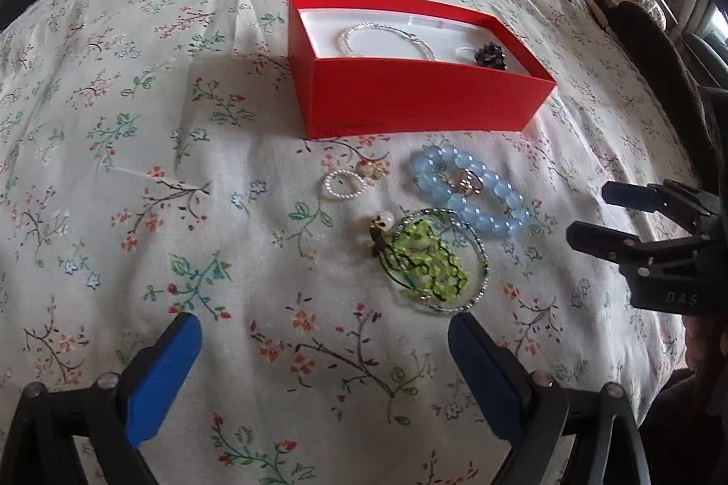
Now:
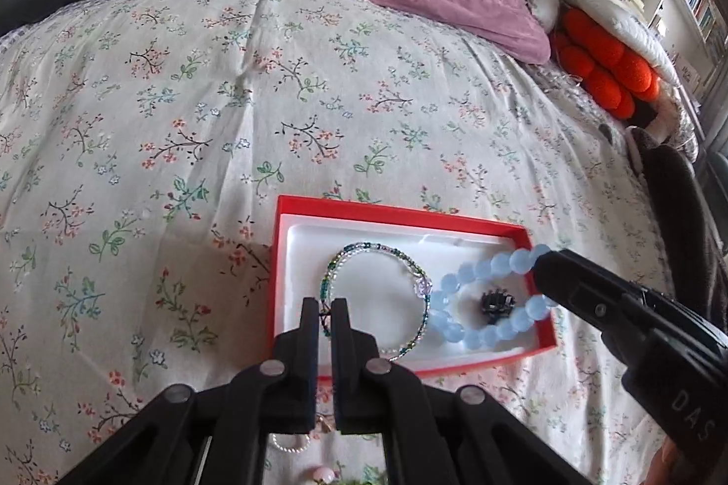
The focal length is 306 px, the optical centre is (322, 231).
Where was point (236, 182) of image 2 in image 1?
[246, 27]
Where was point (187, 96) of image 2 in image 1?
out of view
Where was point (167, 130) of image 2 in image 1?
[176, 15]
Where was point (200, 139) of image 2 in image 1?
[207, 12]
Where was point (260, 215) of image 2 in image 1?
[271, 41]
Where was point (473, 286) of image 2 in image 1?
[465, 52]
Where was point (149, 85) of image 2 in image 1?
[147, 2]
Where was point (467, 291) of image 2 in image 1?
[461, 53]
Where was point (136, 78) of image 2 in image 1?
[133, 3]
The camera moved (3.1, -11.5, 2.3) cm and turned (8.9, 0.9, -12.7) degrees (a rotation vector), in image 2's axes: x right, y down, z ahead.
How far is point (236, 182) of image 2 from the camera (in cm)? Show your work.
Same point in image 1: (246, 27)
Lens distortion: too large to triangulate
Depth by eye: about 21.7 cm
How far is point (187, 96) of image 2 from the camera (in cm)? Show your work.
Same point in image 1: out of view, so can't triangulate
Depth by eye: about 24.7 cm
